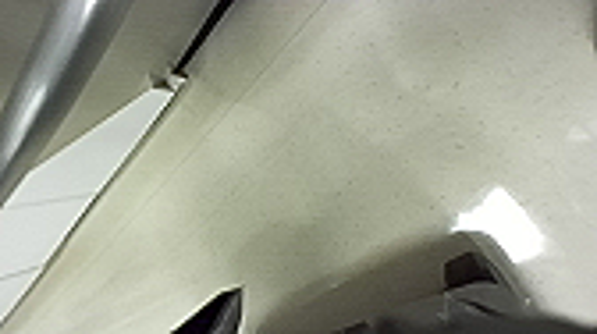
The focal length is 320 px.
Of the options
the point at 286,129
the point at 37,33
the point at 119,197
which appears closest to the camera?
the point at 37,33

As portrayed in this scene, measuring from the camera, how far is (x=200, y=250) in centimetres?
95.6

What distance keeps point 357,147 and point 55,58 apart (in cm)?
55.8

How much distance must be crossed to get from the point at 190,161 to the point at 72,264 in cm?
80.2

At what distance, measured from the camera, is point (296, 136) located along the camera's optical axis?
30.88 inches

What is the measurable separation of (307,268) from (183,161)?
478mm

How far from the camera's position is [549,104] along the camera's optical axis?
0.571m

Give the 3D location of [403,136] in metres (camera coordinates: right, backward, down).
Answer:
(0.224, -0.682, -0.064)

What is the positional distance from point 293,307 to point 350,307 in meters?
0.157

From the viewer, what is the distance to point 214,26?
33.62 inches

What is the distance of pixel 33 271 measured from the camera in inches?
55.79

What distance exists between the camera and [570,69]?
0.554m

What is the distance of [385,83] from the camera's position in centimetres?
68.7

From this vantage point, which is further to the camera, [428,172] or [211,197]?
[211,197]

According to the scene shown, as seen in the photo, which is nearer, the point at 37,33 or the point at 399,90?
the point at 37,33

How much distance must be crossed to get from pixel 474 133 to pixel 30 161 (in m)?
0.718

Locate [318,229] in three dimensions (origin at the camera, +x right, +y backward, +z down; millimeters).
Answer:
(49, -782, 152)

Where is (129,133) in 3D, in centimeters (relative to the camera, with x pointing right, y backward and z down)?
(-51.0, -97.6, -10.3)

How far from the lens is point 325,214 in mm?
773

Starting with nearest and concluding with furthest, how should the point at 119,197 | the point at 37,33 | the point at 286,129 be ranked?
1. the point at 37,33
2. the point at 286,129
3. the point at 119,197

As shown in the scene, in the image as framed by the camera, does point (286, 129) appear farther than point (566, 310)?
Yes

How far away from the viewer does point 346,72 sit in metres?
0.720

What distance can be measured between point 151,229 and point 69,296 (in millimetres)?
638
